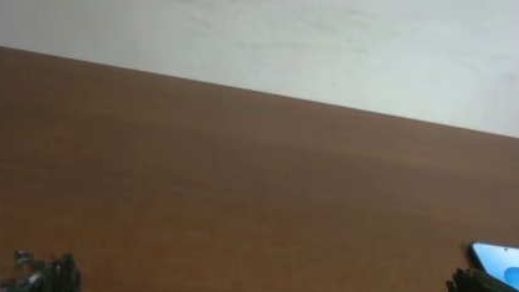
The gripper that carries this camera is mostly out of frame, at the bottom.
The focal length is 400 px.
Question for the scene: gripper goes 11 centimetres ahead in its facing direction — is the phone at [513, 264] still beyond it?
Yes.
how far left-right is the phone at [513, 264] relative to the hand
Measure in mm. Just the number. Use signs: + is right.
+230
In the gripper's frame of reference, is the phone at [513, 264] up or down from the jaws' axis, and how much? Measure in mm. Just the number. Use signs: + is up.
-197
